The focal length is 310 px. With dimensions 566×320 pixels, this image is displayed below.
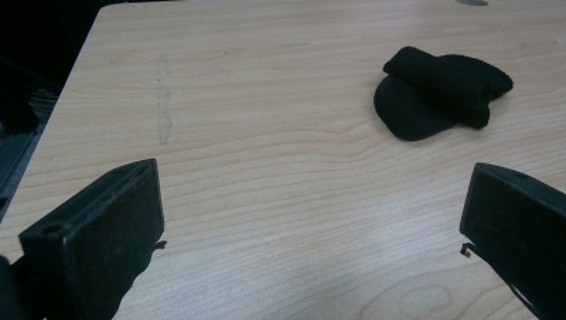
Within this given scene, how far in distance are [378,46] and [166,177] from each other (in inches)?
10.80

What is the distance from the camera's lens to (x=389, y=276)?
138 millimetres

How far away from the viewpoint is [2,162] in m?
0.95

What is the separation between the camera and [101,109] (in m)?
0.23

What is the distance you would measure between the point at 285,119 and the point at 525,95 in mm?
216

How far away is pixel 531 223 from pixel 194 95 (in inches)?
9.13

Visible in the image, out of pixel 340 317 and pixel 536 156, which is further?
pixel 536 156

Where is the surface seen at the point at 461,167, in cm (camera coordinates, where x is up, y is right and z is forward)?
(-0.5, 11.4, 19.5)

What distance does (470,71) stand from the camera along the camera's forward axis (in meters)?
0.22

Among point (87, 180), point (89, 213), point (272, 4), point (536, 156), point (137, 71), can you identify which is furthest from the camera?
point (272, 4)

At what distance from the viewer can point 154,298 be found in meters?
0.13

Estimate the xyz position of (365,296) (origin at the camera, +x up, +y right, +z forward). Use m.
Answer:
(-0.059, 0.035, 0.131)

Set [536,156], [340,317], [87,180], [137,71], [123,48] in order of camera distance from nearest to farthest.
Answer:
1. [340,317]
2. [87,180]
3. [536,156]
4. [137,71]
5. [123,48]

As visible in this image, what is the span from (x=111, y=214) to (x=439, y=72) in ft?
0.76

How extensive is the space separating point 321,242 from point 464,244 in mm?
69

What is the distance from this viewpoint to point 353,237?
6.04 inches

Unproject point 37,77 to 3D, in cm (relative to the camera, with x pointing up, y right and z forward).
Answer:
(27.1, -80.3, 99.1)

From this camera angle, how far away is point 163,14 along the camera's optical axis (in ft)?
1.32

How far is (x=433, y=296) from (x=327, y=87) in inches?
7.28

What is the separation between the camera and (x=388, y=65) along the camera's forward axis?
9.80 inches

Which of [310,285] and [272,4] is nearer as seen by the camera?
[310,285]

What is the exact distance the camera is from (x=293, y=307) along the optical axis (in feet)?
0.41

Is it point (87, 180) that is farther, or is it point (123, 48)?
point (123, 48)
